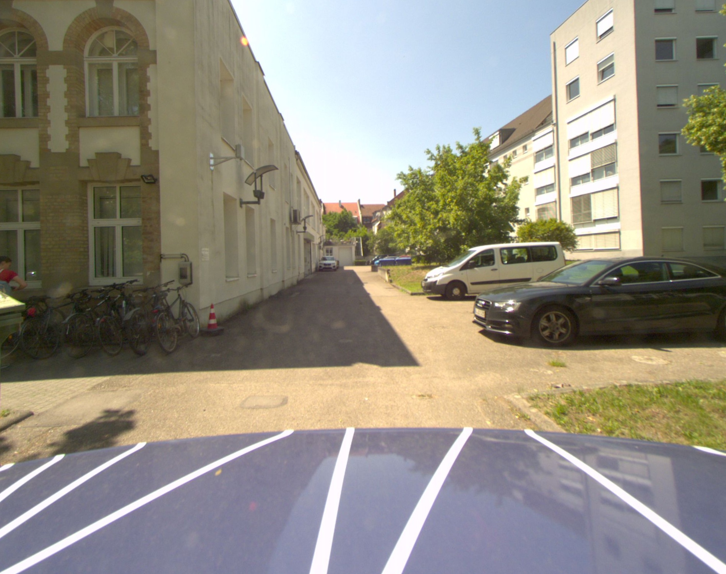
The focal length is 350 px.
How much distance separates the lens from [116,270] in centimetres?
738

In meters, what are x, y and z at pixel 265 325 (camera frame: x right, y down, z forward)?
(-2.45, 0.94, 8.73)

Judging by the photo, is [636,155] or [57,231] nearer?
[57,231]

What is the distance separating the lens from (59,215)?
6918mm

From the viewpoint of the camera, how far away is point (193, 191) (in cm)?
695

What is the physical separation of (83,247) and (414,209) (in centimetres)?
1815

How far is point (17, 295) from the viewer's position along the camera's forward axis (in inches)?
202

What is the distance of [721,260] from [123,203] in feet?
106

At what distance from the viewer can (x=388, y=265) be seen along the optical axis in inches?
1091

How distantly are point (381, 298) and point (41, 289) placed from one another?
33.5 feet

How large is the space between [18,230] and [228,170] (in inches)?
183

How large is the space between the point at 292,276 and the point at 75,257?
42.7 ft

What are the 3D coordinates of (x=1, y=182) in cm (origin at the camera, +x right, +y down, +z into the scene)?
(-746, -215, 673)

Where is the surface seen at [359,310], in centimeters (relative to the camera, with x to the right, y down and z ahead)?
(-14, 70, 1104)

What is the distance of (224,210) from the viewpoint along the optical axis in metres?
9.62

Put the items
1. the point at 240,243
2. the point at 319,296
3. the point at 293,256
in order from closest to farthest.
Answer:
1. the point at 240,243
2. the point at 319,296
3. the point at 293,256

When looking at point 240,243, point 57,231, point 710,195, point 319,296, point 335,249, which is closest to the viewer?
point 57,231

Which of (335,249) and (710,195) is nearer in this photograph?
(710,195)

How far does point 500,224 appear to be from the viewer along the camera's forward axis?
18.6m

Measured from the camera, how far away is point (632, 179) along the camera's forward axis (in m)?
23.1

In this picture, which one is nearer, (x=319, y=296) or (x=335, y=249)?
(x=319, y=296)

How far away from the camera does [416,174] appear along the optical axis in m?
21.8

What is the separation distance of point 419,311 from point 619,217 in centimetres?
2171
